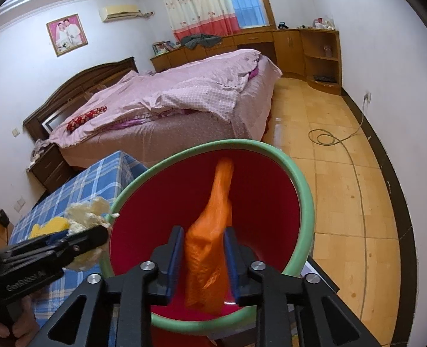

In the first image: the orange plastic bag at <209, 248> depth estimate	0.118 metres
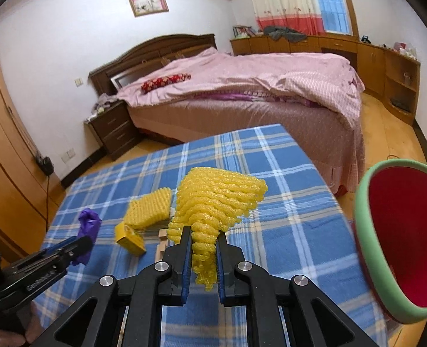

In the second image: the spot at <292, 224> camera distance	0.186 metres
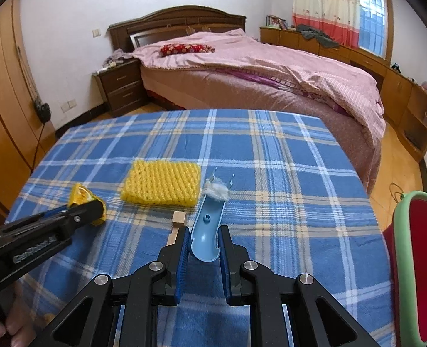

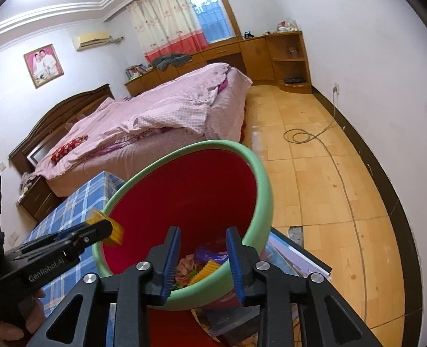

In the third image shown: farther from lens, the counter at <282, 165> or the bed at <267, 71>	the bed
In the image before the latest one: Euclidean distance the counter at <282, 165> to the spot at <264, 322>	0.183 metres
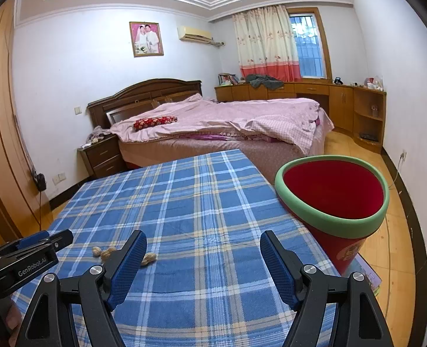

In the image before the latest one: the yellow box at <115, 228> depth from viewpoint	0.170 metres
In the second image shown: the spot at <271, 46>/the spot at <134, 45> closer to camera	the spot at <134, 45>
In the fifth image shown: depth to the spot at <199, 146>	1.137 metres
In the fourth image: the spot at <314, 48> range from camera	1.268 metres
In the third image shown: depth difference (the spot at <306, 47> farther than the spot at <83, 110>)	0.605 metres
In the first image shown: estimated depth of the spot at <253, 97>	0.852 metres
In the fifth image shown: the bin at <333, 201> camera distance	0.387 metres
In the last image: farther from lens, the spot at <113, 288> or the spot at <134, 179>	the spot at <134, 179>
